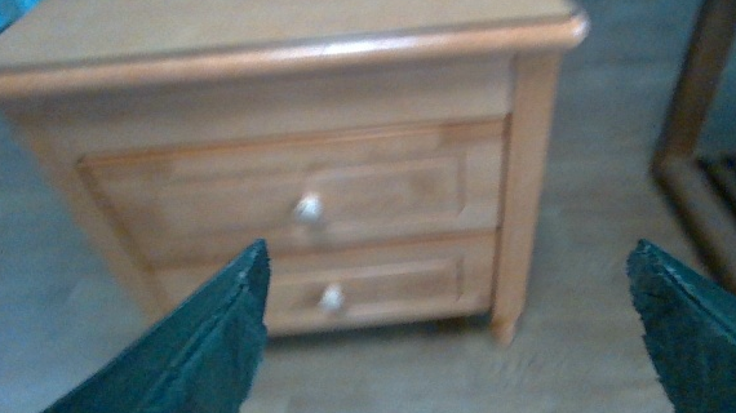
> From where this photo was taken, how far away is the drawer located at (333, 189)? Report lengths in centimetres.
Maybe 48.1 centimetres.
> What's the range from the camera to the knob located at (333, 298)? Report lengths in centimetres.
It's about 57.2 centimetres away.
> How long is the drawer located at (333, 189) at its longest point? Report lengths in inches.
It's about 14.6 inches long.
